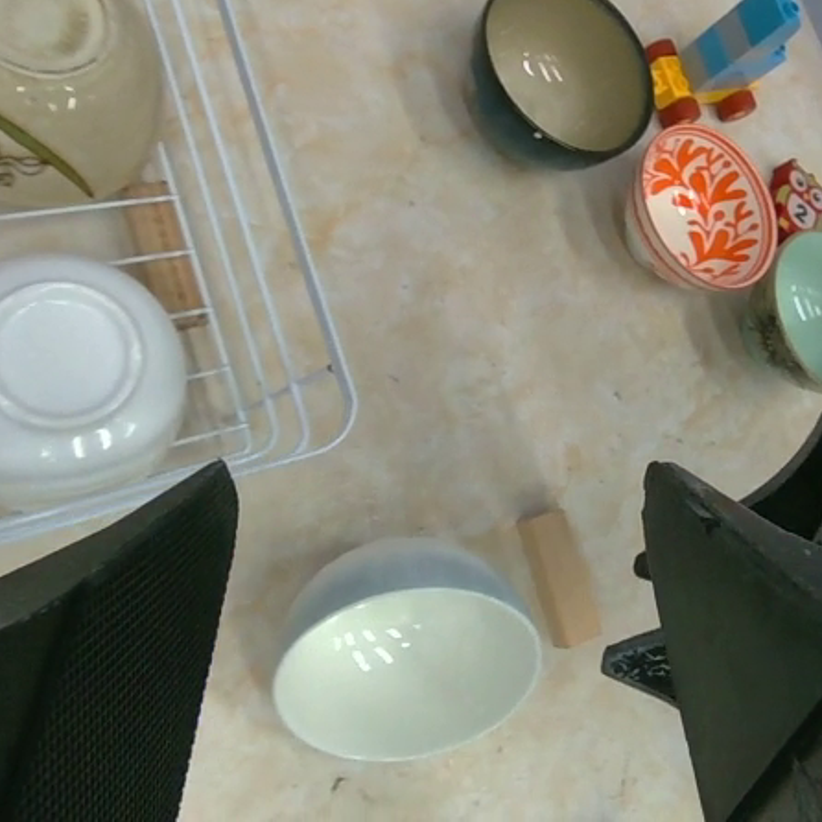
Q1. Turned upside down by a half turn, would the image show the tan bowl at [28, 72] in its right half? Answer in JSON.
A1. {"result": "yes"}

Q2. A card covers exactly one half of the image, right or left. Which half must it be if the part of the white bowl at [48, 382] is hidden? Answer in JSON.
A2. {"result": "left"}

